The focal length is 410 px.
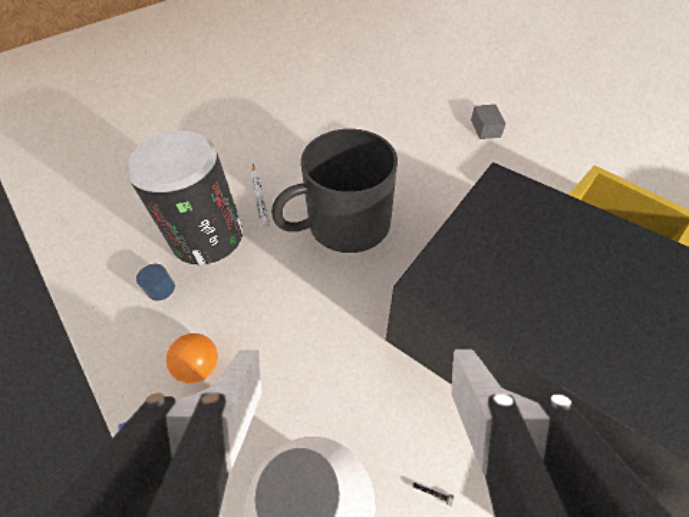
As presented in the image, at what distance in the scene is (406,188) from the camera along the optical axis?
0.466 m

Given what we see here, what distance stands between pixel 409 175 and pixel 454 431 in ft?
0.923

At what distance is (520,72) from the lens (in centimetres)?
59.8

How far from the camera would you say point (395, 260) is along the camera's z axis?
1.343 ft

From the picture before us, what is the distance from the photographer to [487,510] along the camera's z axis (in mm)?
285

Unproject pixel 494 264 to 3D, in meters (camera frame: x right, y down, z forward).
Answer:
(0.108, 0.005, 0.293)

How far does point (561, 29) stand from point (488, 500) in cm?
71.0

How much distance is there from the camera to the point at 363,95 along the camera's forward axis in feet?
1.877

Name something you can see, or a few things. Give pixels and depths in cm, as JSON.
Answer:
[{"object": "bolt", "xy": [435, 493], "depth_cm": 28.7}, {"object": "cylinder", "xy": [155, 282], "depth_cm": 37.3}, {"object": "bottle", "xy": [310, 483], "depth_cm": 14.8}, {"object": "pencil", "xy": [260, 198], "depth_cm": 45.0}, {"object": "mug", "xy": [348, 173], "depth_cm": 44.1}, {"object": "ball", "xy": [191, 358], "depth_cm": 31.5}]

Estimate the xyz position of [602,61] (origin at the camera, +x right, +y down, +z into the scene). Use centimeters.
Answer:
(38.6, -29.5, 61.1)

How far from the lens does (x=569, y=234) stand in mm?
307

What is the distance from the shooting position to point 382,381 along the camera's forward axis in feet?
1.114

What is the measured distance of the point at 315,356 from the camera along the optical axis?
0.353m

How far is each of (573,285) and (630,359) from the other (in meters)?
0.057

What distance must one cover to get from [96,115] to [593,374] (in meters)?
0.631
